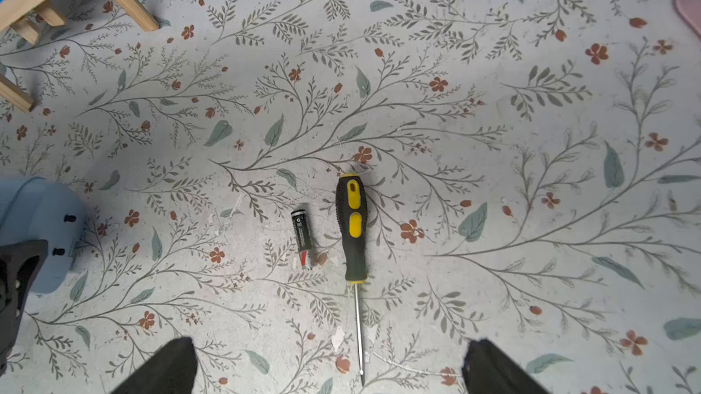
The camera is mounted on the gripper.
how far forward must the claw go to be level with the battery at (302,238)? 15.1 cm
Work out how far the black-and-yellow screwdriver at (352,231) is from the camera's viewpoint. 24.5 cm
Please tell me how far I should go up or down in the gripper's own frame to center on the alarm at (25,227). 5.3 cm down
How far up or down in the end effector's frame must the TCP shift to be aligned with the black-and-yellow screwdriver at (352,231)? 5.5 cm down
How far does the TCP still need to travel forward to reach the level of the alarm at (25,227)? 14.0 cm
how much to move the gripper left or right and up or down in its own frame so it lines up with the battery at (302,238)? 2.8 cm left; 6.9 cm down
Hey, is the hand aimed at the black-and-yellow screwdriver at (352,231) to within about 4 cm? No
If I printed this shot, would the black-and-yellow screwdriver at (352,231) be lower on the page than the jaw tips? No
